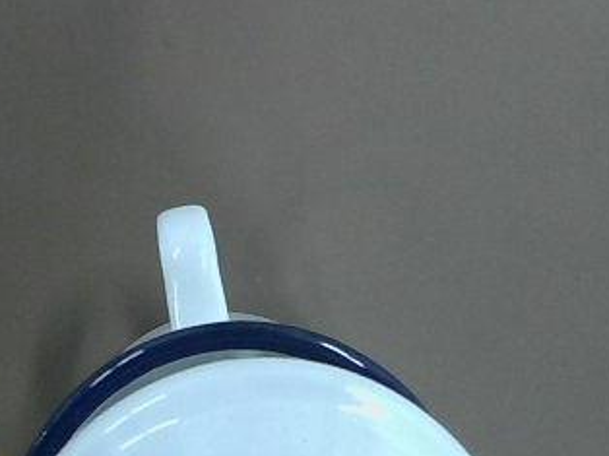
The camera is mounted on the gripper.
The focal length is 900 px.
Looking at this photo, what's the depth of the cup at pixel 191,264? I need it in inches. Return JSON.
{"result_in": 9.2}
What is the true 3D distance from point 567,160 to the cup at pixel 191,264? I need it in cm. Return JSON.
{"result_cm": 15.2}
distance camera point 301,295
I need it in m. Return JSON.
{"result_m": 0.309}
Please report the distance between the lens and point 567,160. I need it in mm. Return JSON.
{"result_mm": 321}
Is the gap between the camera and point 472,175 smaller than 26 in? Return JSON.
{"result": true}
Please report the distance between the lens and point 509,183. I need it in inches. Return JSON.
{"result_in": 12.5}
